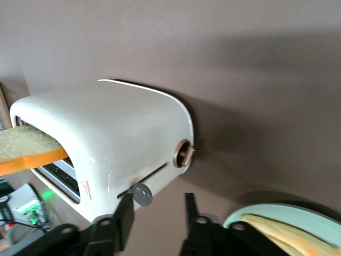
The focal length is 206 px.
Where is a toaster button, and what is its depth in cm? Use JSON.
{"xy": [142, 194], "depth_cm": 19.8}
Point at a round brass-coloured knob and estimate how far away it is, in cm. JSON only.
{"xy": [182, 153], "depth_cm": 27.2}
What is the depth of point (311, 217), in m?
0.237
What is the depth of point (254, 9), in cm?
21.0
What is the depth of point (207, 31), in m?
0.247
